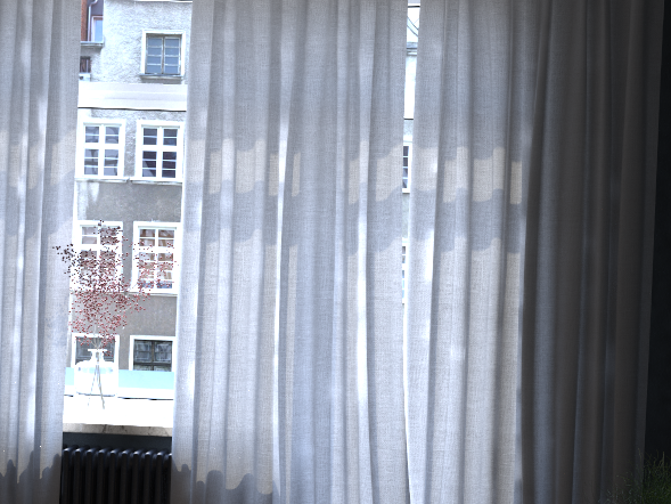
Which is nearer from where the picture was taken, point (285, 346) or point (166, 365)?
point (285, 346)

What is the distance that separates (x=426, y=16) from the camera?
3950 mm

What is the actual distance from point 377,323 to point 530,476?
821mm

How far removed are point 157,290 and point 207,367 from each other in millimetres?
596

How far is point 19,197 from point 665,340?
2.62 meters

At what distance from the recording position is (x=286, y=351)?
3.87m

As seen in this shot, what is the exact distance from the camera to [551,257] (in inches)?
154

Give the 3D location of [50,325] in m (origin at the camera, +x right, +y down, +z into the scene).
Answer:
(-1.11, 0.29, 3.91)

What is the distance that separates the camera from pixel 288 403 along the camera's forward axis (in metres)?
3.85

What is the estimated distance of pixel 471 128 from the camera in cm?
390

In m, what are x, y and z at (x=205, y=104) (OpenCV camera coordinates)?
(-0.51, -0.58, 3.96)

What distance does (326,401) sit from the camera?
3843 millimetres

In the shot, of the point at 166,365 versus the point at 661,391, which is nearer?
the point at 661,391

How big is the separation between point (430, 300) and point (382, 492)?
752 mm

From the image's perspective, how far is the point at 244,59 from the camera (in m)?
3.92

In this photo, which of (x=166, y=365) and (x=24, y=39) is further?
(x=166, y=365)

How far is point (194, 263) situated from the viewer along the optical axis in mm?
3930

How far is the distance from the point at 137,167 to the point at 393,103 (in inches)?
46.2

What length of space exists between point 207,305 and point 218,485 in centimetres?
70

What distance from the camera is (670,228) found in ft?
13.3

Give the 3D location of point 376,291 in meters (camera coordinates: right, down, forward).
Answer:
(0.16, 0.15, 3.85)
